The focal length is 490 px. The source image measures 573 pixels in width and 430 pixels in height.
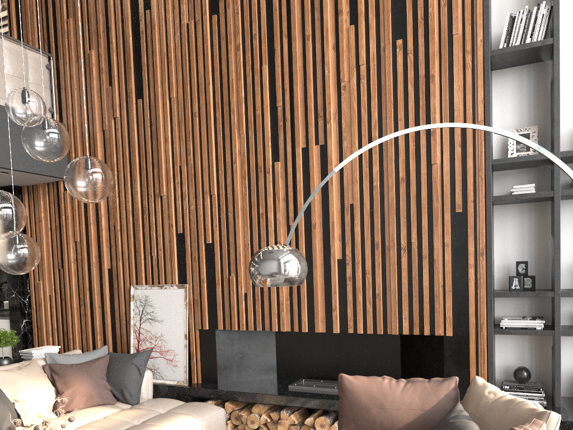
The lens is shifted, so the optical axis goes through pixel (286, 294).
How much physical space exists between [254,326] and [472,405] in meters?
2.29

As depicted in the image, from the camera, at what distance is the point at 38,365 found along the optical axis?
4.42 meters

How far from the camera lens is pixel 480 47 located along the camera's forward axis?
3.59 meters

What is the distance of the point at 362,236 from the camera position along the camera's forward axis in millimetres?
4086

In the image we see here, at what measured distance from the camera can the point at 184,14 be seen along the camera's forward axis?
4644mm

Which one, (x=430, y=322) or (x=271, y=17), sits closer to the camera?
(x=430, y=322)

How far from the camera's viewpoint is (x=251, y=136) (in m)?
4.45

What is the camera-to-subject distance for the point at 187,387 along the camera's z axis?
187 inches

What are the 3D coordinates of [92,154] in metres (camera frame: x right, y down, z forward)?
(-2.09, -1.51, 5.27)

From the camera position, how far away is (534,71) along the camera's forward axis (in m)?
3.90

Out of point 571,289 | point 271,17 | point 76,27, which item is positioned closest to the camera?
point 571,289

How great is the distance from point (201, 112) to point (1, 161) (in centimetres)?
200

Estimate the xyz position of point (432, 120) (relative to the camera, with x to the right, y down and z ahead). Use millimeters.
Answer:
(1116, -1336, 3749)

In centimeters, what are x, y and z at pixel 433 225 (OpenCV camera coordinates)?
(115, -54, 382)

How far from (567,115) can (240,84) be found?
2.73 meters

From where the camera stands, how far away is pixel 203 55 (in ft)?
15.1

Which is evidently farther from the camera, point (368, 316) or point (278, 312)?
point (278, 312)

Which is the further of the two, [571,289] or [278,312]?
[278,312]

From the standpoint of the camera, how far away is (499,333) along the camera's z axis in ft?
12.6

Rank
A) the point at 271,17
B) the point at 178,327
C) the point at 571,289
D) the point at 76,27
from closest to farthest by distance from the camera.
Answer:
1. the point at 571,289
2. the point at 271,17
3. the point at 178,327
4. the point at 76,27

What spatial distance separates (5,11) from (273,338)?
561cm

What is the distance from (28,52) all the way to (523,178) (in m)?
5.03

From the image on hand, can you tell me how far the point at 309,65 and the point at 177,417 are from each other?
3142 mm
